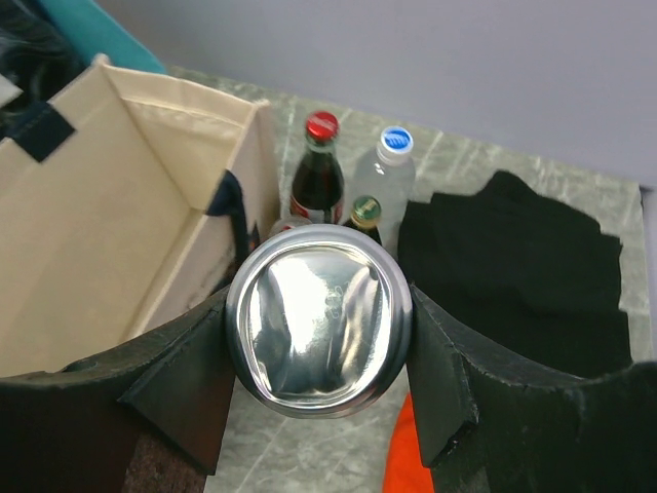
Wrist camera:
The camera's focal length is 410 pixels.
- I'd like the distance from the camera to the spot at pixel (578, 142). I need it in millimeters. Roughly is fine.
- 599 mm
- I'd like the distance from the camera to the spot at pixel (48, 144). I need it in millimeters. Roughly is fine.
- 305 mm
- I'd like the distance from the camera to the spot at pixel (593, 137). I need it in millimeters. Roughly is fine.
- 585 mm
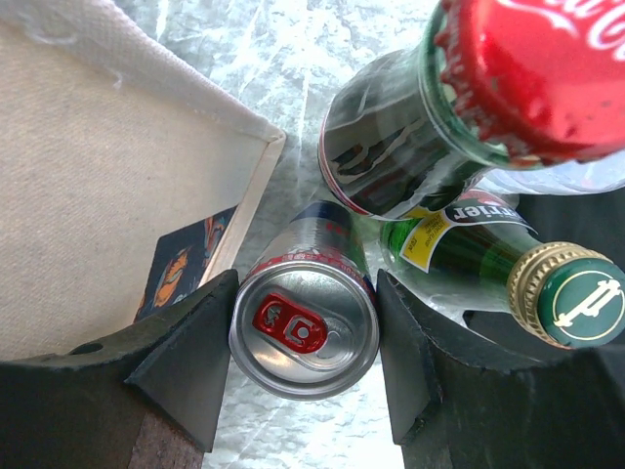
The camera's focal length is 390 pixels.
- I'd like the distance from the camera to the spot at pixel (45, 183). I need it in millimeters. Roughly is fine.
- 71 mm
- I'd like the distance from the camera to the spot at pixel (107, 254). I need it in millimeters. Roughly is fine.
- 98 mm
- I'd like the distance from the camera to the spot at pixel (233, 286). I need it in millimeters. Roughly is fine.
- 137 mm
